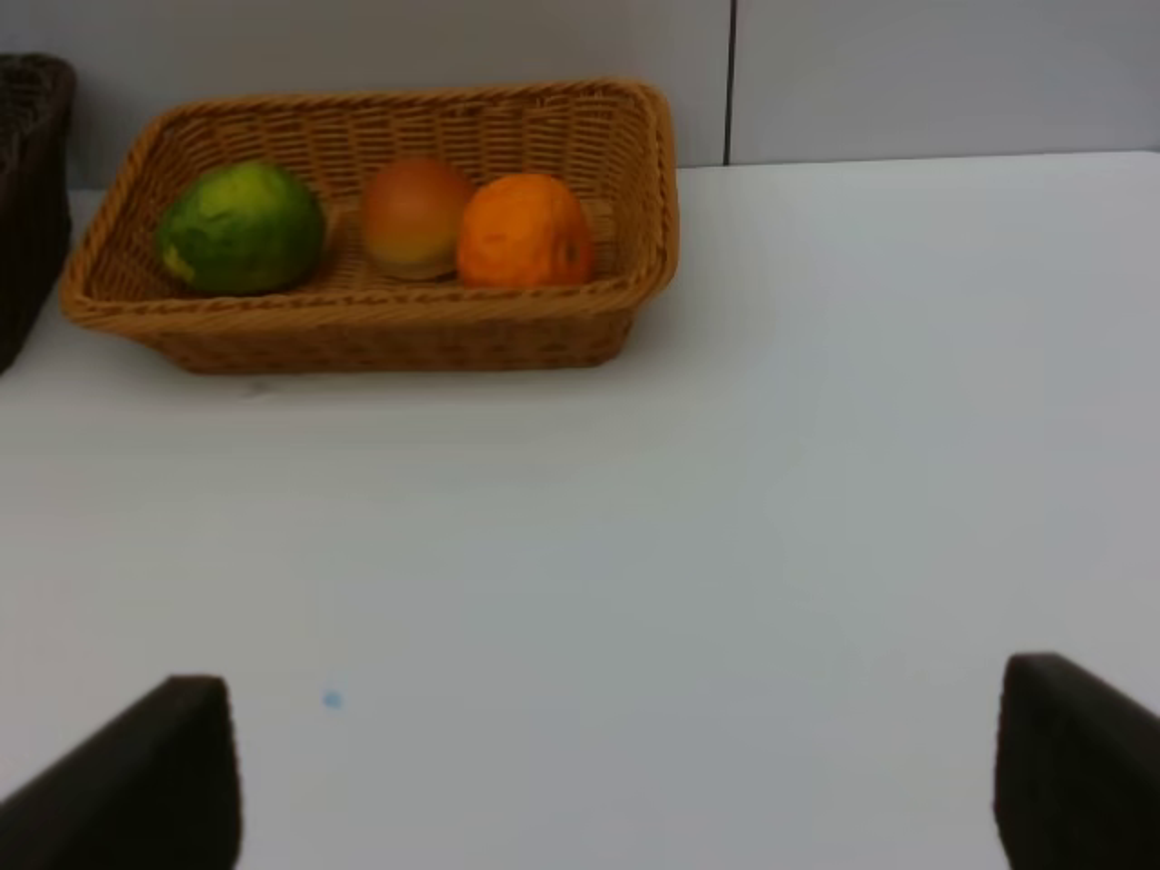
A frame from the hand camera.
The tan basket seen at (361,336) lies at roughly 54 centimetres from the camera.
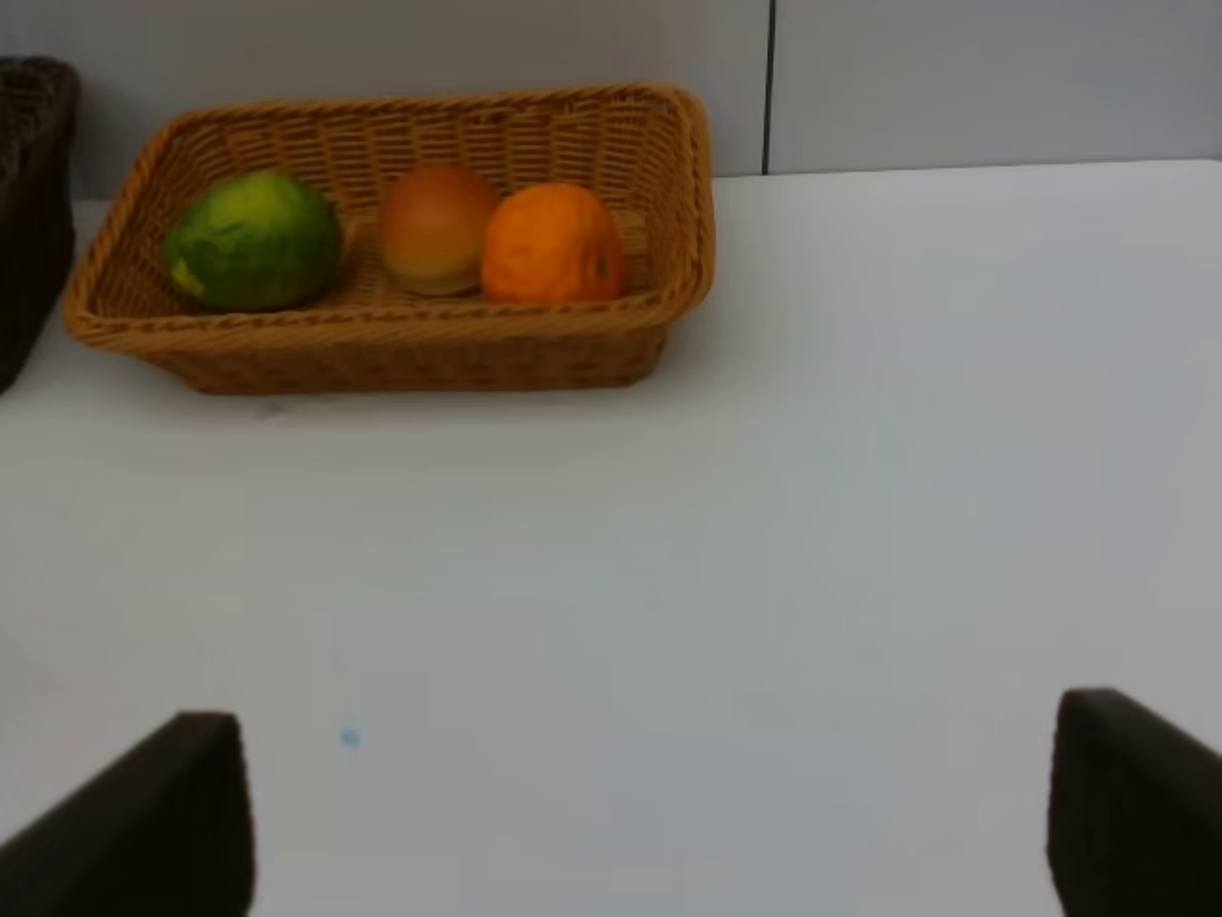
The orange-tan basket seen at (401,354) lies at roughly 54 centimetres from the camera.
